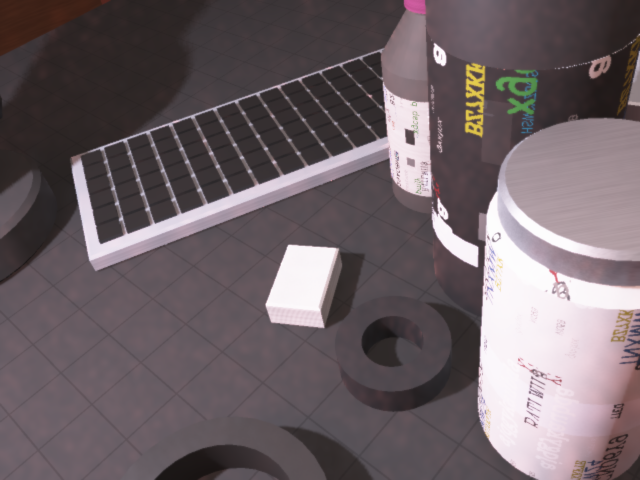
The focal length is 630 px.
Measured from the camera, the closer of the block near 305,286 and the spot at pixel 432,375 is the spot at pixel 432,375.
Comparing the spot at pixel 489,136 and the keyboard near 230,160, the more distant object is the keyboard near 230,160.
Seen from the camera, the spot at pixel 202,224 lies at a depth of 43 centimeters.
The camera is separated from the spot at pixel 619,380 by 21 centimeters.
